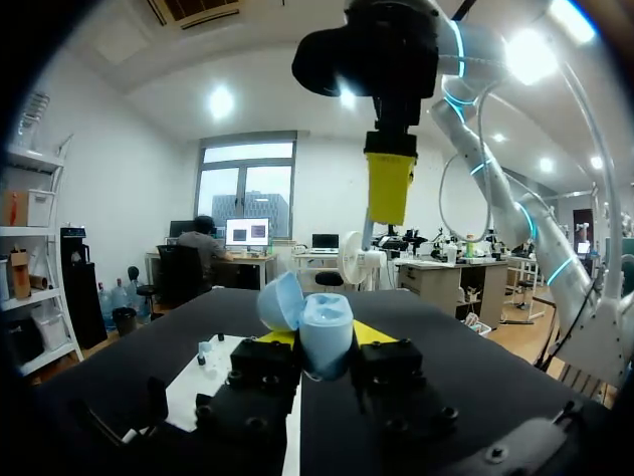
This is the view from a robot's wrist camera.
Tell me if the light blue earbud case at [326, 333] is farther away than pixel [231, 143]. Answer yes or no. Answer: no
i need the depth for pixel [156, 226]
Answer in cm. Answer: 214.8 cm
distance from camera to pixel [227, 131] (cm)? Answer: 257.6 cm
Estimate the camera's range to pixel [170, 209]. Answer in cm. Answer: 242.9 cm
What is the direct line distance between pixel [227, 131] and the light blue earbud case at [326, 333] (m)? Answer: 3.225 m
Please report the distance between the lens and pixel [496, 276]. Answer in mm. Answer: 1291 mm
